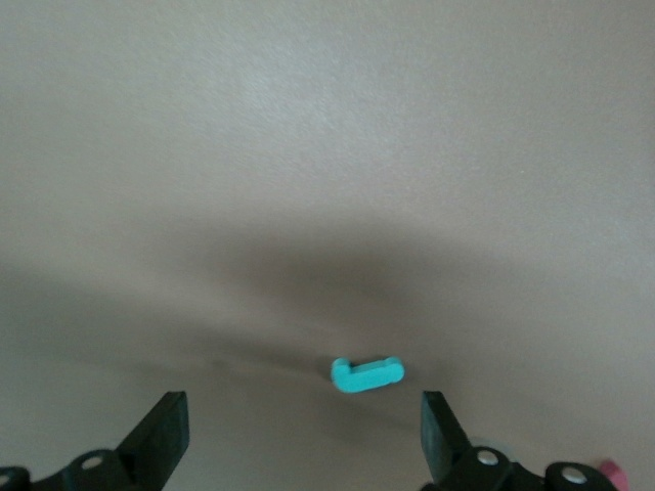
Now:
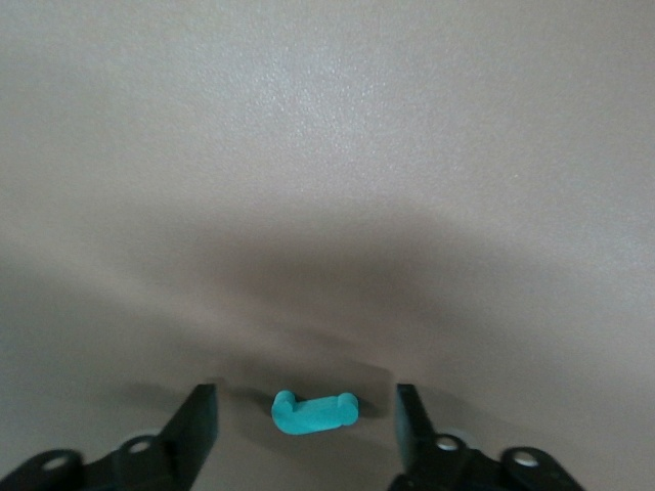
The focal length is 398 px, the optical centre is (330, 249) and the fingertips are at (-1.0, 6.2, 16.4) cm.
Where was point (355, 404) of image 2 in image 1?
[400, 365]
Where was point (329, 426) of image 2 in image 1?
[379, 383]
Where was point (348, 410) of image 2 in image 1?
[395, 371]
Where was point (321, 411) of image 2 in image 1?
[372, 373]
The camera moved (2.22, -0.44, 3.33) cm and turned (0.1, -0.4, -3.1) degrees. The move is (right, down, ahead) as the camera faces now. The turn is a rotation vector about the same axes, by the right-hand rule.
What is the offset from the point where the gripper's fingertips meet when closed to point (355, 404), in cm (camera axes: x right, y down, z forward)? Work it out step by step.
In image 1: (400, 365)
Lens distortion: small
Corrected for the turn = (400, 365) rotated by (-0.1, 0.4, 3.1) degrees = (396, 370)
Disparity in x = 396 - 355 = 41 px
Pixels from centre = 396 - 330 = 66 px
Depth = (focal length · move right - pixels from centre · move ahead) / disparity = (398 · 2.22 - 66 · 3.33) / 41 = (883.56 - 219.78) / 41 = 663.78 / 41 = 16.2 cm
Right of the camera = (x - centre x) · depth / focal length = (355 - 330) · 16.2 / 398 = 1.0 cm
Down from the camera = (y - centre y) · depth / focal length = (404 - 249) · 16.2 / 398 = 6.3 cm
Offset = (right, down, depth) - fingertips = (1.0, 6.3, 16.2) - (-1.0, 6.2, 16.4) = (2.0, 0.1, -0.2) cm
Would closing now pinch that exact spot? maybe
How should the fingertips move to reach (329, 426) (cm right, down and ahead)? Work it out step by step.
In image 1: (379, 383)
Lens distortion: small
Corrected for the turn = (379, 383) rotated by (-0.1, 0.4, 3.1) degrees = (375, 386)
Disparity in x = 375 - 329 = 46 px
Pixels from centre = 375 - 330 = 45 px
Depth = (focal length · move right - pixels from centre · move ahead) / disparity = (398 · 2.22 - 45 · 3.33) / 46 = (883.56 - 149.85) / 46 = 733.71 / 46 = 16.0 cm
Right of the camera = (x - centre x) · depth / focal length = (329 - 330) · 16.0 / 398 = 0.0 cm
Down from the camera = (y - centre y) · depth / focal length = (426 - 249) · 16.0 / 398 = 7.1 cm
Offset = (right, down, depth) - fingertips = (0.0, 7.1, 16.0) - (-1.0, 6.2, 16.4) = (1.0, 0.9, -0.4) cm
Would closing now pinch that exact spot? yes
